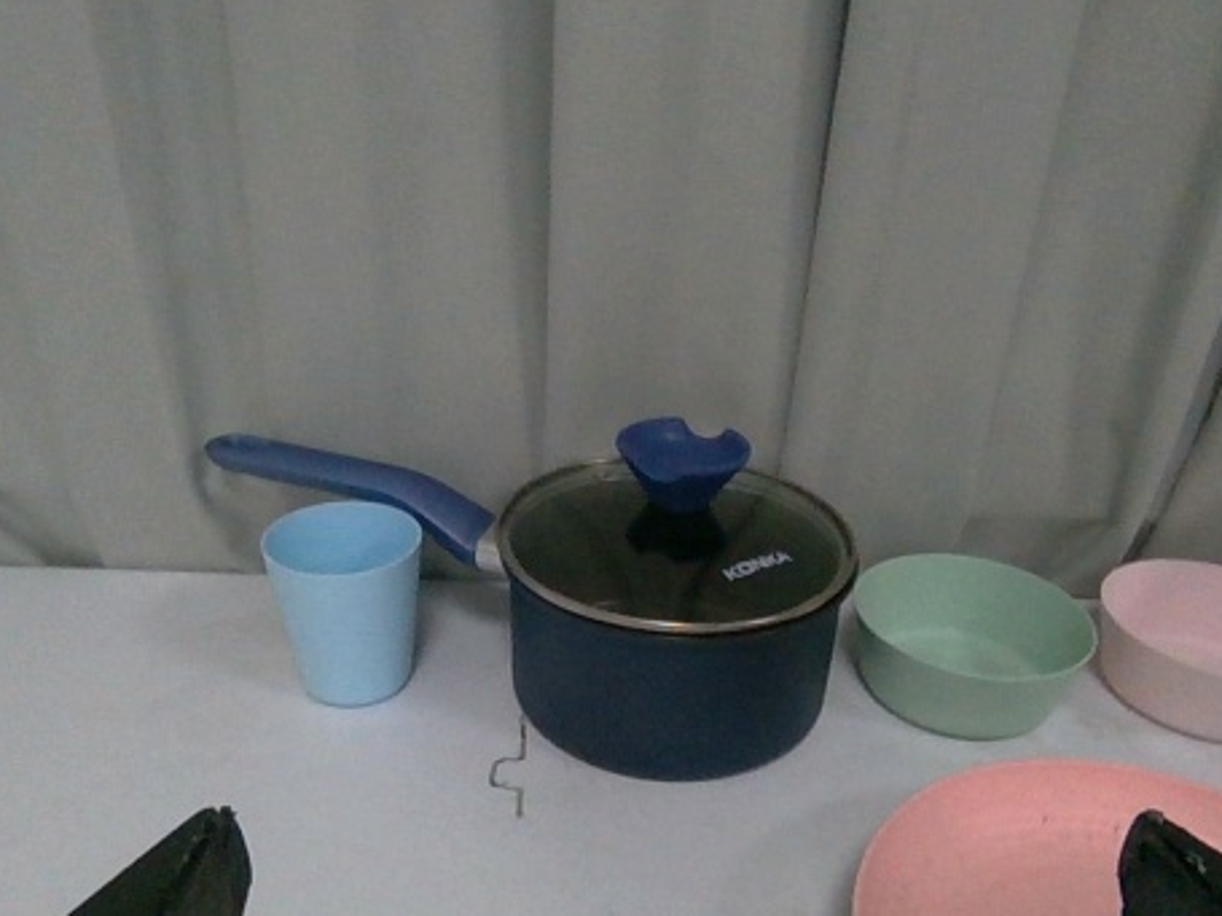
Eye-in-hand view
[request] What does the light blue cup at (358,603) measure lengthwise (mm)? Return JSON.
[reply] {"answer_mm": 103}
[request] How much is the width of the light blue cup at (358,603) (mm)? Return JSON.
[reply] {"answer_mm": 64}
